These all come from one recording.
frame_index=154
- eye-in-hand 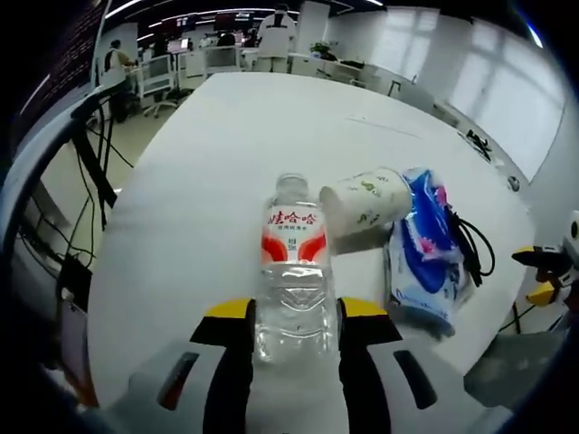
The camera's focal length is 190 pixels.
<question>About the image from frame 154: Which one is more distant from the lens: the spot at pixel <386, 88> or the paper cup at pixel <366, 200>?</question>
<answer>spot at pixel <386, 88></answer>
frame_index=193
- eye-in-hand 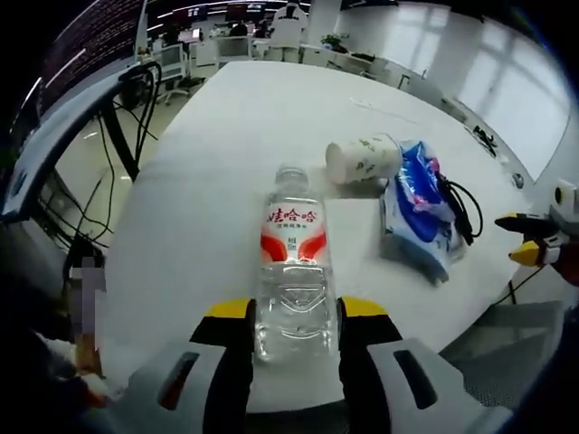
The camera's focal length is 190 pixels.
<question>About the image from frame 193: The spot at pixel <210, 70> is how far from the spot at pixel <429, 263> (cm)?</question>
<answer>466.8</answer>
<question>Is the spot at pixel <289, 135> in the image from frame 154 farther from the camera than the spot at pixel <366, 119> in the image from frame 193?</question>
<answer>no</answer>
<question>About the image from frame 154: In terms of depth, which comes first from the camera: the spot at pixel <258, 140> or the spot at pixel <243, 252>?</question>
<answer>spot at pixel <243, 252></answer>
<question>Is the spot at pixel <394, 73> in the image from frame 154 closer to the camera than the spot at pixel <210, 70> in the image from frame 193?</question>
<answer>yes</answer>
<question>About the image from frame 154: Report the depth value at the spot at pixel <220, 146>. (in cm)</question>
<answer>28.0</answer>
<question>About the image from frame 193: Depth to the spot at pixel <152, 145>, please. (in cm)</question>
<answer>142.3</answer>
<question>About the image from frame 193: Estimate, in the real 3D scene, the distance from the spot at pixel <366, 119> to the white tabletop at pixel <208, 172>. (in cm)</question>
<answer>38.0</answer>
